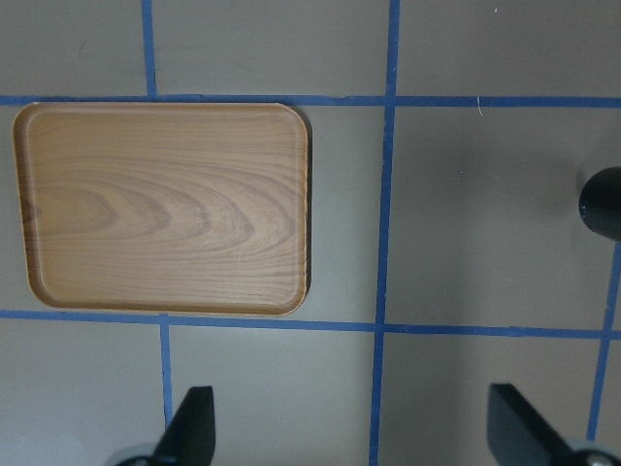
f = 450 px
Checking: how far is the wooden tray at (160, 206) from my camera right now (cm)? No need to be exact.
48 cm, roughly.
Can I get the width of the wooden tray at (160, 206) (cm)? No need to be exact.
Somewhere near 31 cm.
